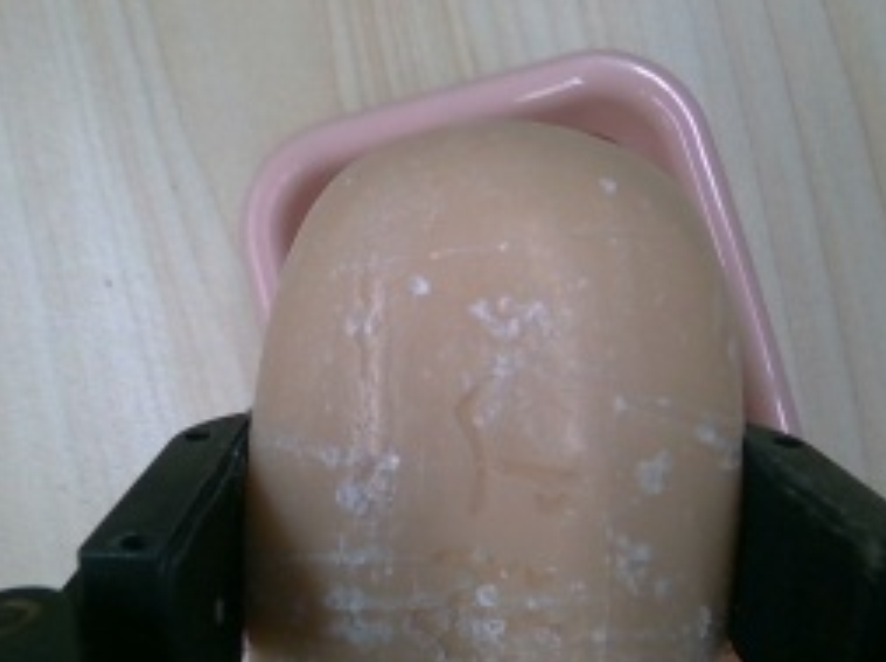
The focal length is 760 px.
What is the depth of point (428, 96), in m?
0.135
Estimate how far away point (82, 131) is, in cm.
17.2
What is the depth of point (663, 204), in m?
0.081
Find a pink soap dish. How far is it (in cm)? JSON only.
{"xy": [600, 92], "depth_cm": 13.4}
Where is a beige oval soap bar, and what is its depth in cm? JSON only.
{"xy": [495, 422], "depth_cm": 7.2}
